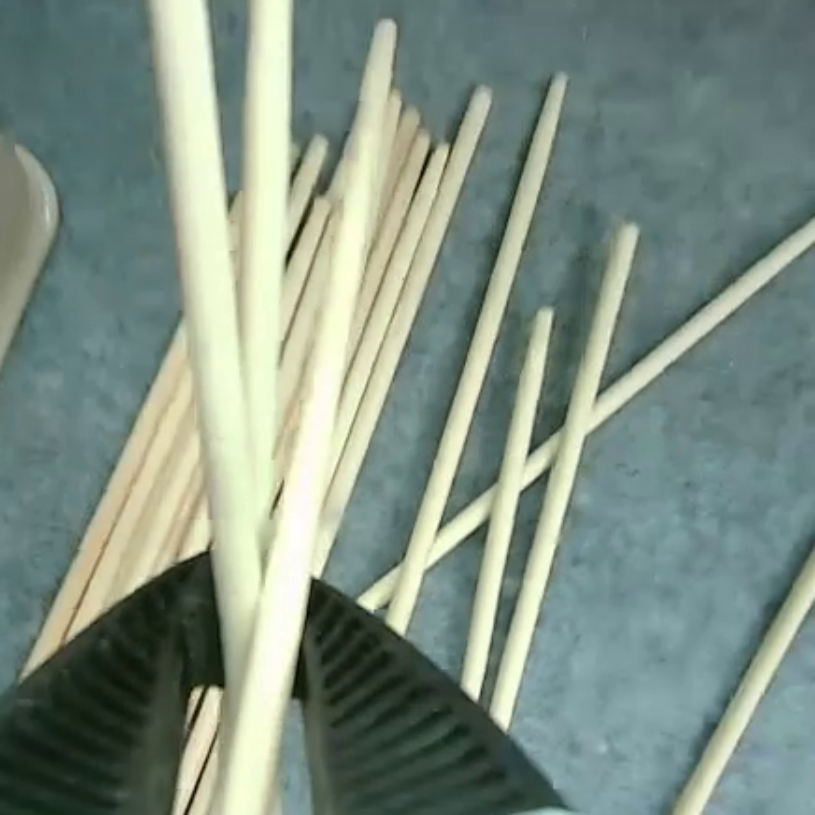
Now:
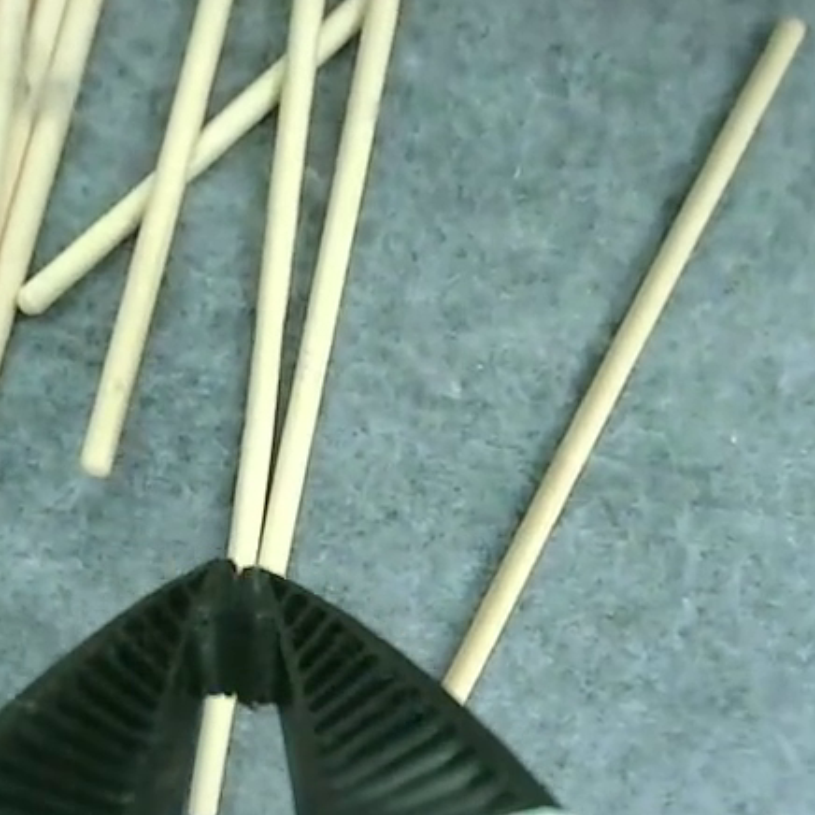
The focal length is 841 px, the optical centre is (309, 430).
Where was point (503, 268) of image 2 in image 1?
[643, 649]
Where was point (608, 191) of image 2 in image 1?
[723, 594]
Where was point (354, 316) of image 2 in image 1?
[529, 684]
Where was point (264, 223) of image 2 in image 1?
[464, 603]
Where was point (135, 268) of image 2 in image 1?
hidden
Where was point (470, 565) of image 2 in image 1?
out of view
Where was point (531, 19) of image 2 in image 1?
[669, 464]
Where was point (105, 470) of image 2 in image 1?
hidden
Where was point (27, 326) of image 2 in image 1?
hidden
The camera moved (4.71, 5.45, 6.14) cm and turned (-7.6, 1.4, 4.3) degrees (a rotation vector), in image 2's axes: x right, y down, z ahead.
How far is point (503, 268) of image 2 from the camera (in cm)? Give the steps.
Same point in image 1: (643, 649)
Lens distortion: small
Without the rotation = (643, 649) rotated by (7.6, -1.4, -4.3) degrees = (623, 508)
Disparity in y = 508 - 268 = 240 px
Pixels from centre = 508 - 430 = 78 px
Depth = (focal length × move down - pixels from centre × move ahead) / disparity = (841 × 5.45 - 78 × 6.14) / 240 = (4583.45 - 478.92) / 240 = 4104.53 / 240 = 17.1 cm
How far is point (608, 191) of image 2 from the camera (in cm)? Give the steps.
Same point in image 1: (723, 594)
Lens distortion: small
Without the rotation = (723, 594) rotated by (7.6, -1.4, -4.3) degrees = (699, 450)
Disparity in y = 450 - 191 = 259 px
Pixels from centre = 450 - 430 = 20 px
Depth = (focal length × move down - pixels from centre × move ahead) / disparity = (841 × 5.45 - 20 × 6.14) / 259 = (4583.45 - 122.8) / 259 = 4460.65 / 259 = 17.2 cm
